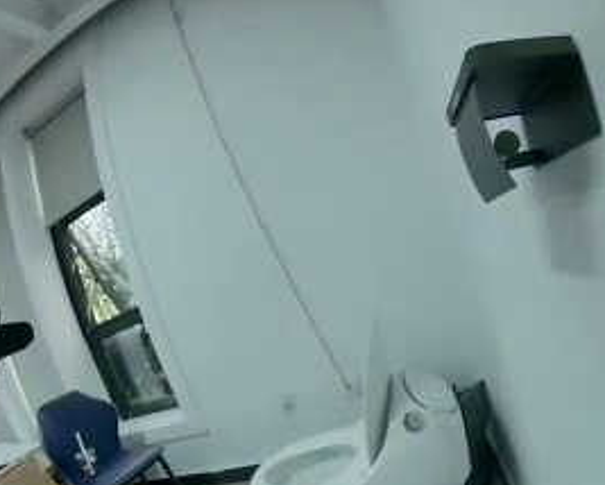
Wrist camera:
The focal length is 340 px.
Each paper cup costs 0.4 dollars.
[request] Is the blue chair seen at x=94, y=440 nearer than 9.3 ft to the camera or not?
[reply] Yes
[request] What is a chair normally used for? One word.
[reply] Sitting
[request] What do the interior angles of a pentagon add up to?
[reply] The interior angles of a pentagon add up to 540 degrees.
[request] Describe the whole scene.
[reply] The tilted view shows a pale-walled room with a white toilet, its lid raised, near the bottom. A dark holder is mounted on the wall at the upper right, and a dark blue chair with a white item on it sits at the lower left. Behind the chair is a dark-framed window with a partly lowered shade, and a cable runs down the wall.
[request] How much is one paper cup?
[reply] One paper cup costs 0.4 dollars.
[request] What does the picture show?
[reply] It shows a room with a white toilet, a dark wall-mounted holder, a blue chair and a window.
